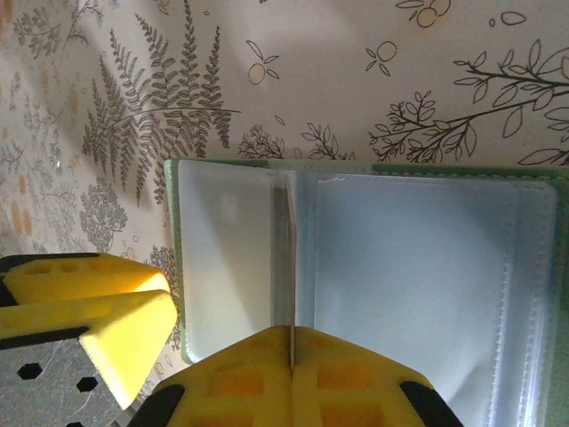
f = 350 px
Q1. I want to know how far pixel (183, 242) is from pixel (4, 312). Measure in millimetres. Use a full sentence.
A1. Between pixel (183, 242) and pixel (4, 312), the distance is 70 mm.

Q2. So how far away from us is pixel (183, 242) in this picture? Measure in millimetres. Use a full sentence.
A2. The distance from the camera to pixel (183, 242) comes out to 165 mm.

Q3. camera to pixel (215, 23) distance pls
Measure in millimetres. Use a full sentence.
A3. Measured from the camera, pixel (215, 23) is 143 mm away.

